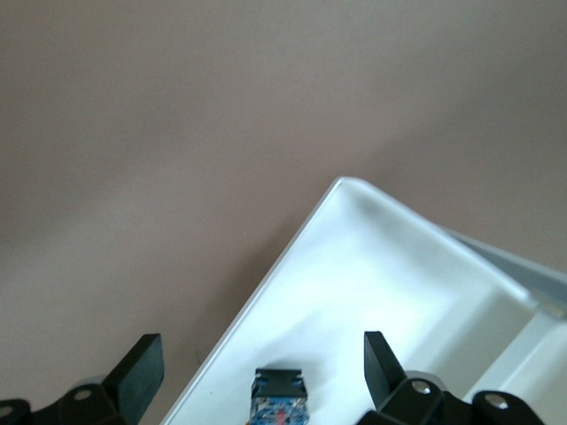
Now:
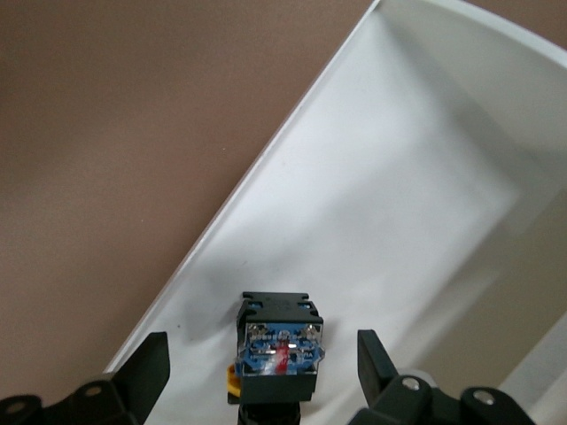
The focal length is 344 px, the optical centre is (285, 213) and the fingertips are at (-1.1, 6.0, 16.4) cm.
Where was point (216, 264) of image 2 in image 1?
[237, 349]
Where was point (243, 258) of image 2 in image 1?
[255, 345]
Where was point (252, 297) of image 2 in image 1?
[262, 374]
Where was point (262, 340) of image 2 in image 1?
[266, 408]
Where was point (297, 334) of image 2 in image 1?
[290, 404]
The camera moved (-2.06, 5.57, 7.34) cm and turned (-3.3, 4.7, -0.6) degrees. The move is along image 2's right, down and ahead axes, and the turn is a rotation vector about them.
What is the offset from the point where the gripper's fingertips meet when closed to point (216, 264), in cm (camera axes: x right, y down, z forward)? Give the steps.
Match in image 1: (237, 349)
Lens distortion: small
Without the rotation = (237, 349) rotated by (3.3, -4.7, 0.6) degrees = (208, 328)
Disparity in y = 328 - 264 = 64 px
Pixels from centre = 328 - 213 = 115 px
Depth = (focal length · move down - pixels from centre · move ahead) / disparity = (344 · 5.57 - 115 · 7.34) / 64 = (1916.08 - 844.1) / 64 = 1071.98 / 64 = 16.7 cm
Right of the camera = (x - centre x) · depth / focal length = (216 - 285) · 16.7 / 344 = -3.3 cm
Down from the camera = (y - centre y) · depth / focal length = (264 - 213) · 16.7 / 344 = 2.5 cm
Offset = (right, down, depth) - fingertips = (-3.3, 2.5, 16.7) - (-1.1, 6.0, 16.4) = (-2.2, -3.5, 0.3) cm
If I closed now, would that point be between the fingertips? no
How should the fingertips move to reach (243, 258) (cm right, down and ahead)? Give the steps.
Match in image 1: (255, 345)
Lens distortion: small
Without the rotation = (255, 345) rotated by (3.3, -4.7, 0.6) degrees = (226, 324)
Disparity in y = 324 - 258 = 66 px
Pixels from centre = 324 - 213 = 111 px
Depth = (focal length · move down - pixels from centre · move ahead) / disparity = (344 · 5.57 - 111 · 7.34) / 66 = (1916.08 - 814.74) / 66 = 1101.34 / 66 = 16.7 cm
Right of the camera = (x - centre x) · depth / focal length = (243 - 285) · 16.7 / 344 = -2.0 cm
Down from the camera = (y - centre y) · depth / focal length = (258 - 213) · 16.7 / 344 = 2.2 cm
Offset = (right, down, depth) - fingertips = (-2.0, 2.2, 16.7) - (-1.1, 6.0, 16.4) = (-0.9, -3.8, 0.3) cm
If I closed now, would that point be between the fingertips? no
